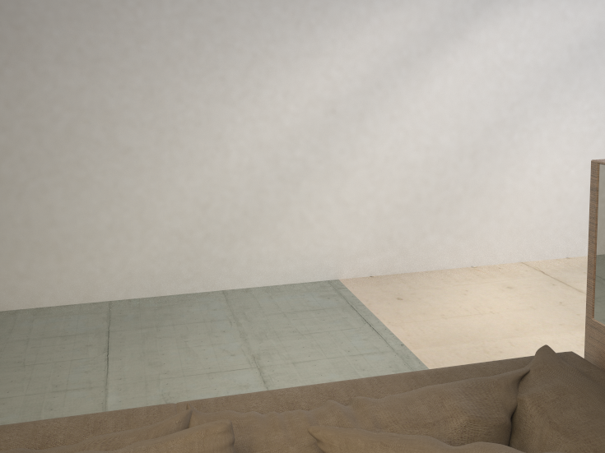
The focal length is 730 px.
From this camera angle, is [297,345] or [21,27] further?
[21,27]

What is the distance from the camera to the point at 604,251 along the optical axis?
1.43 metres

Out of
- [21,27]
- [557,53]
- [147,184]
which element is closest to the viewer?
[21,27]

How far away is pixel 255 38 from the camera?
12.2 ft

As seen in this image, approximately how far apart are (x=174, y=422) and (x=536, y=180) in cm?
356

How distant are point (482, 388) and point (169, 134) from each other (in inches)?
109

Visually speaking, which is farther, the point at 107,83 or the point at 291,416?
the point at 107,83

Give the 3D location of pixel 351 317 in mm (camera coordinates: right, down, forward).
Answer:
(232, 432, 3519)

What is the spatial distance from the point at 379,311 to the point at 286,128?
108cm

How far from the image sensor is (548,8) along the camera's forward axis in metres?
4.08

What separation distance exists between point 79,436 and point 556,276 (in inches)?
133

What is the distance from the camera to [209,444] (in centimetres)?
102

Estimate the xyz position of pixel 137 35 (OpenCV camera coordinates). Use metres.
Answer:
(-0.83, -0.96, 3.59)

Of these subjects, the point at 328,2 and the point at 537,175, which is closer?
the point at 328,2

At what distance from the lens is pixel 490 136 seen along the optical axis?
4.17 meters

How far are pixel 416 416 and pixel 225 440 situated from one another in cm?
32

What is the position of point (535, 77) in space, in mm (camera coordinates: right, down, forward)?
(1354, -864, 4153)

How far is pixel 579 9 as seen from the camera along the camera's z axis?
413 cm

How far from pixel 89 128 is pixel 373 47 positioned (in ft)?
5.10

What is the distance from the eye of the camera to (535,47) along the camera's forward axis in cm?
411

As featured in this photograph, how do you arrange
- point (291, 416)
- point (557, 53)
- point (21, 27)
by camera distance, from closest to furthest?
1. point (291, 416)
2. point (21, 27)
3. point (557, 53)

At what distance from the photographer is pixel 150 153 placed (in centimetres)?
373

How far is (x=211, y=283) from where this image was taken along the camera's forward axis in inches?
156
